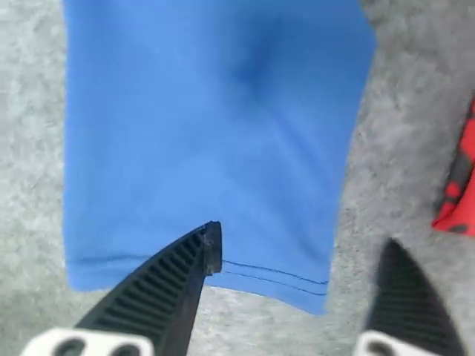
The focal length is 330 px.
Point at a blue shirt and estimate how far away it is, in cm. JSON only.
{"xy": [214, 111], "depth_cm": 18.6}
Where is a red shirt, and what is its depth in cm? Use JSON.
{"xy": [456, 186], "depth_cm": 18.5}
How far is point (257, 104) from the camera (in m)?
0.183
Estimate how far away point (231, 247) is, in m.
0.217
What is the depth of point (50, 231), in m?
0.221
